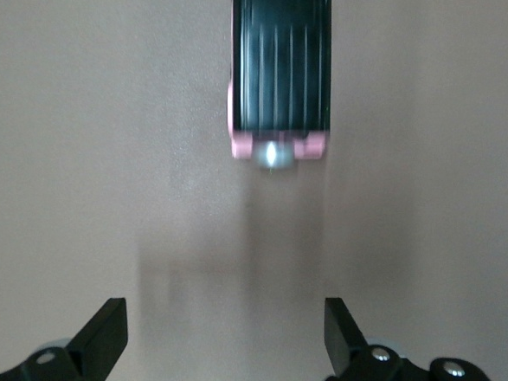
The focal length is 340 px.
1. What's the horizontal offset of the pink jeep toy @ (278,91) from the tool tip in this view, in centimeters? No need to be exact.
Approximately 2 centimeters to the right.
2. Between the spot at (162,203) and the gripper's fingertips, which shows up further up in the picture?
In the picture, the spot at (162,203) appears further up.
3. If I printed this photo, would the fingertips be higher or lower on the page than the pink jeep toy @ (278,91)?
In the photo, the fingertips appear lower than the pink jeep toy @ (278,91).
